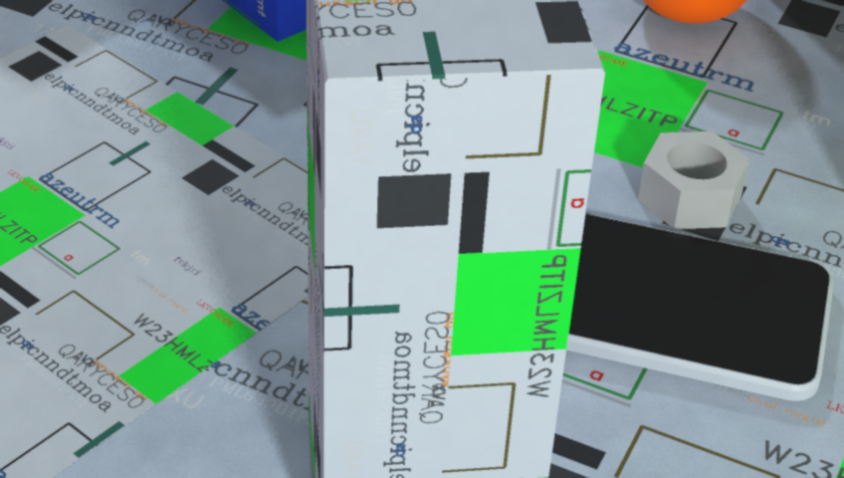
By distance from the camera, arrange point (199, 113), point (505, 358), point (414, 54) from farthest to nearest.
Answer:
point (199, 113) → point (505, 358) → point (414, 54)

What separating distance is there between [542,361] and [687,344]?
143mm

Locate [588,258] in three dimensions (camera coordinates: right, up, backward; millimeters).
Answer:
(66, -8, -646)

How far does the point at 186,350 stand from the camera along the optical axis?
610 mm

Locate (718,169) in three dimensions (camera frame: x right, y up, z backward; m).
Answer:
(0.124, 0.029, -0.687)

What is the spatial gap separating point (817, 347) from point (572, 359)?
91 millimetres

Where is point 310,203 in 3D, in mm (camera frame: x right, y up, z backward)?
(-35, 11, -507)

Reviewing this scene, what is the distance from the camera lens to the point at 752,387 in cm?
60.2

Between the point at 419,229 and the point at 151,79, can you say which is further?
the point at 151,79

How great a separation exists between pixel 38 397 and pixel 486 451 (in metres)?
0.18

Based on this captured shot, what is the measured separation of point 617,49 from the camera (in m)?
0.77

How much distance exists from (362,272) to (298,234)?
21.4cm

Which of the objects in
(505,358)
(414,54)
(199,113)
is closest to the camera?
(414,54)

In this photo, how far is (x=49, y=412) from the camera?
58.4cm

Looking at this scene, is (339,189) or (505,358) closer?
(339,189)

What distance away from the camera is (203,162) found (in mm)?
694

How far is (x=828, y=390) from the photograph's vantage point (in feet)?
2.00

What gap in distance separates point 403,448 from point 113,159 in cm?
24.8

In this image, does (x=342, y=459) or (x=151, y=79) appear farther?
(x=151, y=79)

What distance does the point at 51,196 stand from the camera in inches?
26.50

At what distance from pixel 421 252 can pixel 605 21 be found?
367 millimetres

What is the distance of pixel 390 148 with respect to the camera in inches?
16.69

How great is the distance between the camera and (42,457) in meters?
0.57
